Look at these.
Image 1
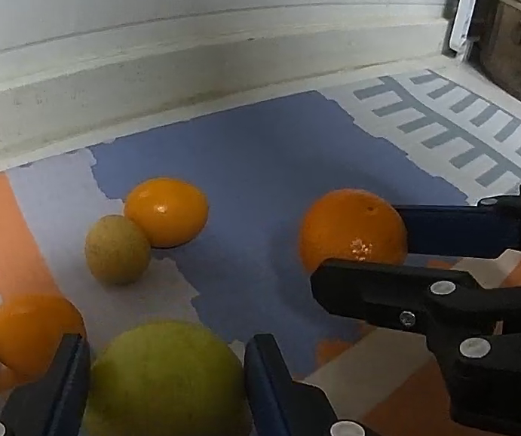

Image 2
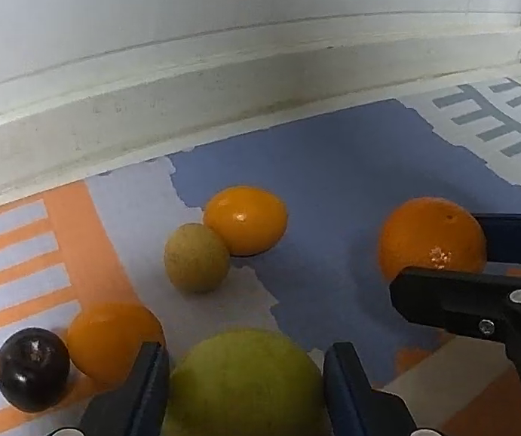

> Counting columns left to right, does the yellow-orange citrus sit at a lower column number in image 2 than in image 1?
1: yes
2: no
2: no
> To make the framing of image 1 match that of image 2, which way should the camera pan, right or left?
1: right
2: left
2: left
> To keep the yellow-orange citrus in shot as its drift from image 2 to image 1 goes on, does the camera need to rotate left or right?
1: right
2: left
2: left
